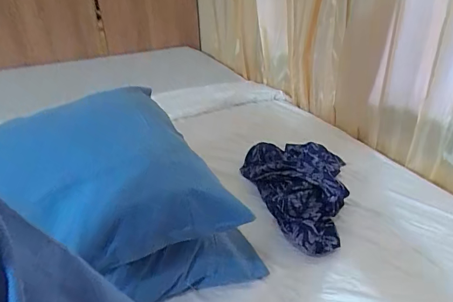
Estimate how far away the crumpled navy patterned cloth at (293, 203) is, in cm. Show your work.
Endpoints: (308, 142), (309, 255)
True size ≈ 26.4 cm
Size in the image = √((309 − 308)² + (255 − 142)²) = 113 px
Focal length ≈ 380 px
Depth = focal length × true size / size in the image = 380 × 26.4 / 113 = 88.8 cm
